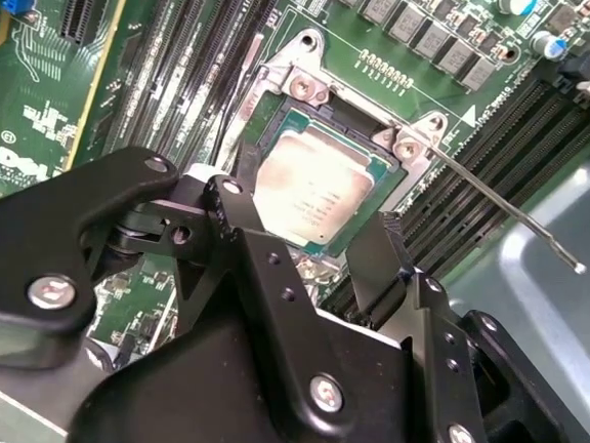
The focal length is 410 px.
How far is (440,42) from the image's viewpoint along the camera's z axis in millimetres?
131

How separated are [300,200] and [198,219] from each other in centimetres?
6.5

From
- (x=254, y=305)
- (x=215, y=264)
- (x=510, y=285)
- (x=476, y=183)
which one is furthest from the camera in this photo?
(x=510, y=285)

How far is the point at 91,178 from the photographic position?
86 mm

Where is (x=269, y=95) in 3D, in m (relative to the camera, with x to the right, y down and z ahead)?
(-0.009, -0.045, 0.145)

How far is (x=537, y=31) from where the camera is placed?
0.135 meters

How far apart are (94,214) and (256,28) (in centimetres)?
8.7

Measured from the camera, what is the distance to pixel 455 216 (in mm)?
175

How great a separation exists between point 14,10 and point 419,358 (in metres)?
0.148

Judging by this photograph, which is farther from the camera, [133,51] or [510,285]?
[510,285]

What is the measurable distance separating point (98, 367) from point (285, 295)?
0.113 feet

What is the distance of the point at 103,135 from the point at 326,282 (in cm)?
11.5

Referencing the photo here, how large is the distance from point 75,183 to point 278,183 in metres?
0.085

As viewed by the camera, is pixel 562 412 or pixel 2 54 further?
pixel 2 54

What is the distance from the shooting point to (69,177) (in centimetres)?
8.3

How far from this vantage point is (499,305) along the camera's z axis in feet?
0.568

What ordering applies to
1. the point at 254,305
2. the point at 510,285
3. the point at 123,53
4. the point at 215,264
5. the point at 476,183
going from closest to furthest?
the point at 254,305 < the point at 215,264 < the point at 123,53 < the point at 476,183 < the point at 510,285

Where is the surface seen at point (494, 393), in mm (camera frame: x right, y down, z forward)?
(49, 42, 101)

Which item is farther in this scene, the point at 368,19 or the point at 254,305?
the point at 368,19

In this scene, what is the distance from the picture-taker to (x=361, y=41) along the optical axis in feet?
0.445

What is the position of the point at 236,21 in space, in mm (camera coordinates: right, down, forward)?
(-19, -65, 130)

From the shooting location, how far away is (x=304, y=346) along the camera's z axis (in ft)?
0.226

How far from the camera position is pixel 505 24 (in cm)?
13.3
